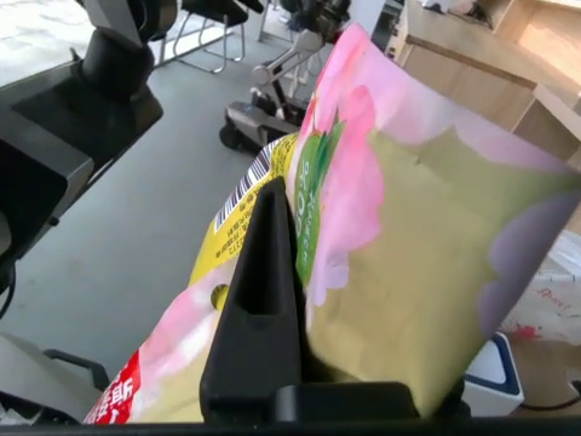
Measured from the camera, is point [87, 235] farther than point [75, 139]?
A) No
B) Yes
B

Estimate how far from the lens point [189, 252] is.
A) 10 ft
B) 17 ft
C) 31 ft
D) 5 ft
D

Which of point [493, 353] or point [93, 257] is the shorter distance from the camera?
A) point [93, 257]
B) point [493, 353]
B

